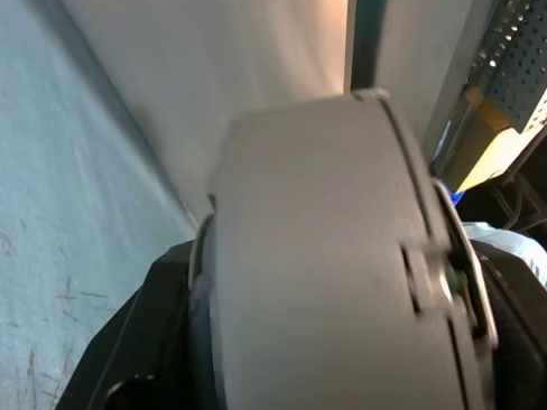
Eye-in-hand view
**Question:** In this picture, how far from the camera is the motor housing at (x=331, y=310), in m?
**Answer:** 0.061 metres

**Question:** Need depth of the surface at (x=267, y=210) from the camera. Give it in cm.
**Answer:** 6.8 centimetres

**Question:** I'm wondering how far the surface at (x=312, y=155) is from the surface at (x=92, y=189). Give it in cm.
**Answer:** 35.6 centimetres

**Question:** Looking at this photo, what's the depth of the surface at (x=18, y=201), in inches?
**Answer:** 9.8 inches

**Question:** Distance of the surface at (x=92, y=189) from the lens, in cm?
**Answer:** 39.0 centimetres

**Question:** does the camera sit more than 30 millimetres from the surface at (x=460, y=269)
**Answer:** yes

